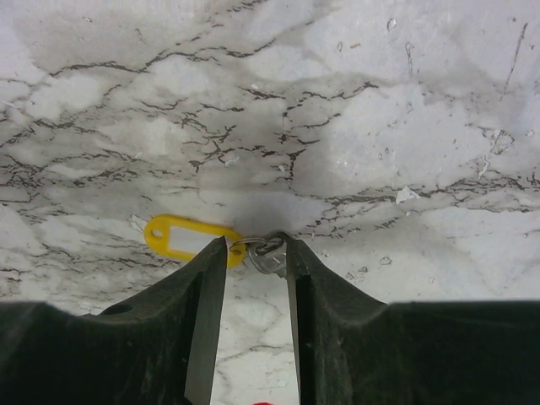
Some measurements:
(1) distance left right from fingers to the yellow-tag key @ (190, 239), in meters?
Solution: That's 0.03 m left.
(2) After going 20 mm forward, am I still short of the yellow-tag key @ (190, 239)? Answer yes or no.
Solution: no
